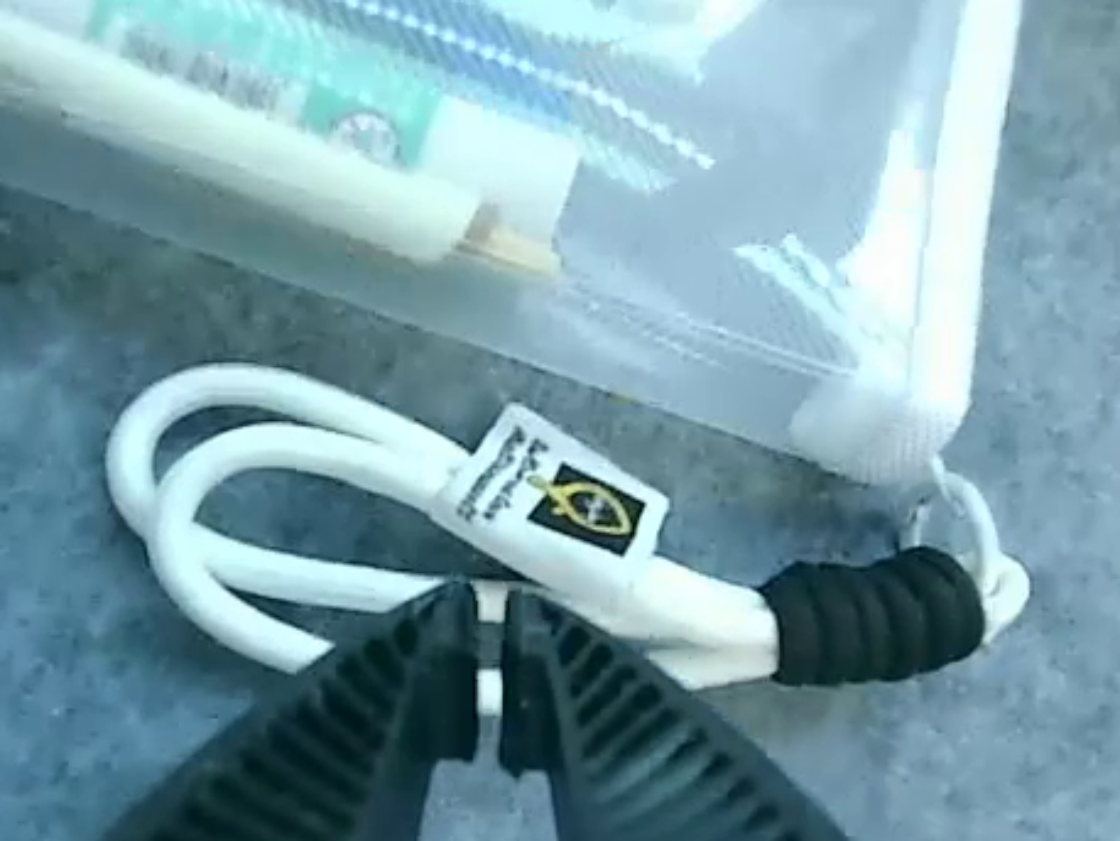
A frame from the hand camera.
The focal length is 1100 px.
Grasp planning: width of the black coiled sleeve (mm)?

16 millimetres.

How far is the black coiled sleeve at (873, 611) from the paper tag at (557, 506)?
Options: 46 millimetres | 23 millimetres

46 millimetres

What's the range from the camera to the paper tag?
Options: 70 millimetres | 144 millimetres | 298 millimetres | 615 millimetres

144 millimetres

